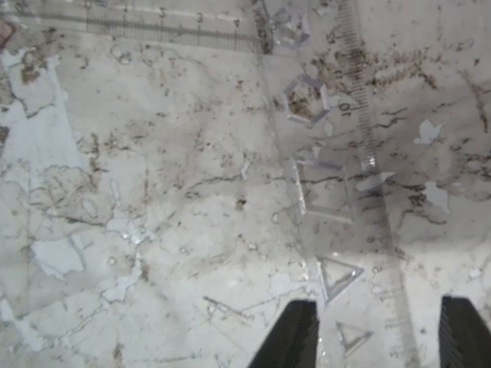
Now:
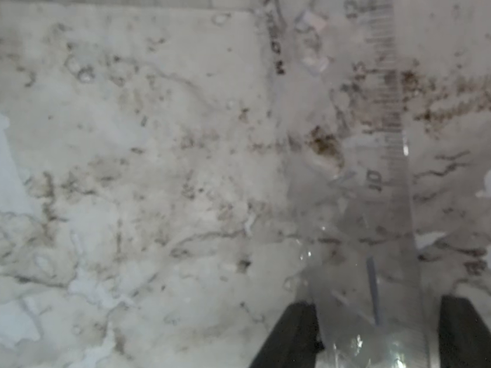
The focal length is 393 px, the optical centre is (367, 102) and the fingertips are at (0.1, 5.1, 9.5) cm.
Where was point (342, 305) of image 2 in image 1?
[319, 234]
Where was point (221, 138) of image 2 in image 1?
[223, 103]
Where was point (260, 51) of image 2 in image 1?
[251, 38]
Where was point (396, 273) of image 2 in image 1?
[358, 206]
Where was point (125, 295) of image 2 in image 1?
[150, 230]
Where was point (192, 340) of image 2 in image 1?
[201, 267]
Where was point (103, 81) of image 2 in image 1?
[137, 63]
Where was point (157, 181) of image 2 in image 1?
[175, 138]
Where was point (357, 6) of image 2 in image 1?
[322, 4]
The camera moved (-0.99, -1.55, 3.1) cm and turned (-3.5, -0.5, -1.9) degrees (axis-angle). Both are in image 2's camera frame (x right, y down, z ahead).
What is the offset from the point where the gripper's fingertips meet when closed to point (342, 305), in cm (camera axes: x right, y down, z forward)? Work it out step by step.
In image 1: (319, 234)
Lens distortion: small
Without the rotation = (319, 234) rotated by (3.5, 0.5, 1.9) degrees = (319, 206)
Parallax in y = 206 - 305 = -99 px
Pixels from centre = 206 - 102 = 104 px
Depth = (focal length * move down - pixels from centre * move ahead) / parallax = (393 * (-1.55) - 104 * 3.1) / (-99) = (-609.15 - 322.4) / (-99) = -931.55 / (-99) = 9.4 cm
Right of the camera: about -0.6 cm
Down from the camera: about 4.5 cm
Offset = (right, down, depth) - fingertips = (-0.6, 4.5, 9.4) - (0.1, 5.1, 9.5) = (-0.7, -0.6, -0.1) cm
Is that point where the fingertips would close? yes
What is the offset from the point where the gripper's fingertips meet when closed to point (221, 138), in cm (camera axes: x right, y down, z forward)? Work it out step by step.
In image 1: (223, 103)
Lens distortion: small
Without the rotation = (223, 103) rotated by (3.5, 0.5, 1.9) degrees = (227, 74)
Parallax in y = 74 - 138 = -64 px
Pixels from centre = 74 - 102 = -28 px
Depth = (focal length * move down - pixels from centre * move ahead) / parallax = (393 * (-1.55) - (-28) * 3.1) / (-64) = (-609.15 - (-86.8)) / (-64) = -522.35 / (-64) = 8.2 cm
Right of the camera = (x - centre x) * depth / focal length = (221 - 367) * 8.2 / 393 = -3.0 cm
Down from the camera = (y - centre y) * depth / focal length = (138 - 102) * 8.2 / 393 = 0.8 cm
Offset = (right, down, depth) - fingertips = (-3.0, 0.8, 8.2) - (0.1, 5.1, 9.5) = (-3.1, -4.3, -1.3) cm
Is that point where the fingertips would close? no
